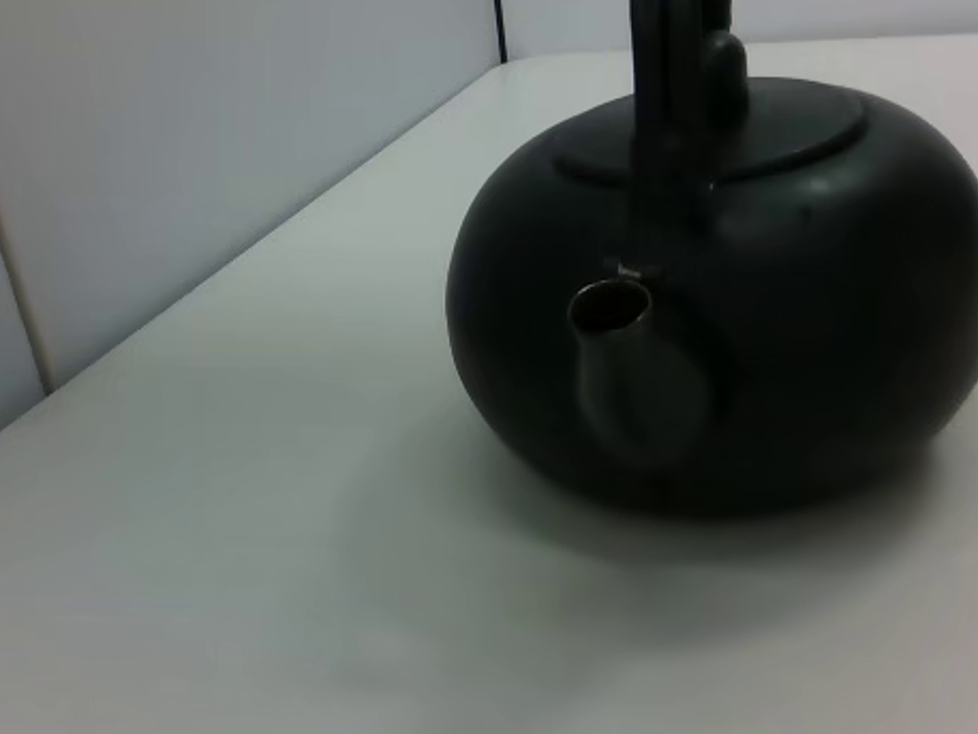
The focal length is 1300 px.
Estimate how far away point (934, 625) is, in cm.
27.7
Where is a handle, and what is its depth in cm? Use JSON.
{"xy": [688, 56], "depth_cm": 27.7}
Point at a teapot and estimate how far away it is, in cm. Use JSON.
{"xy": [726, 287], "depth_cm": 27.9}
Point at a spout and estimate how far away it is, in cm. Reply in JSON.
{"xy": [645, 394], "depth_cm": 26.7}
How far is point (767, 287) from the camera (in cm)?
27.8
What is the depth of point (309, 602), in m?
0.326
